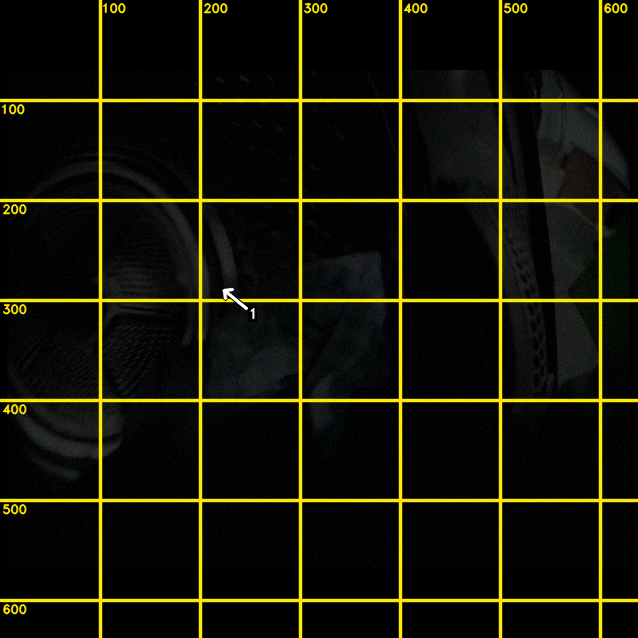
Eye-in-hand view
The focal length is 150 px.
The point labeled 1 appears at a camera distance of 273 mm.
